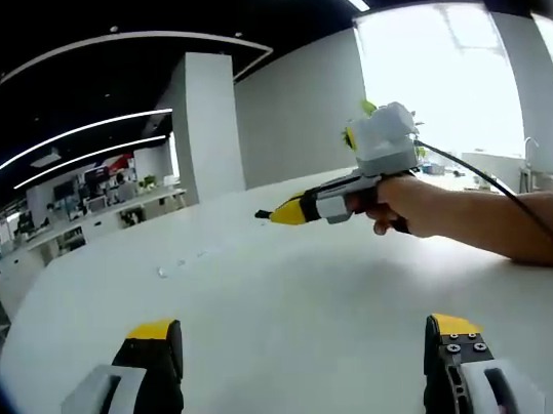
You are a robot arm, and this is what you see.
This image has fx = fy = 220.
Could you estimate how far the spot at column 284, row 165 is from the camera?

approximately 316.7 cm

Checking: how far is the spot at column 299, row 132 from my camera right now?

approximately 283.7 cm

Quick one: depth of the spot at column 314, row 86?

approximately 247.5 cm

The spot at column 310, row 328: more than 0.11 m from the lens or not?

yes

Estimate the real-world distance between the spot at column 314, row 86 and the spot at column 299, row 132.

approximately 67.8 cm

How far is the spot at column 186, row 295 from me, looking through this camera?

approximately 24.5 cm

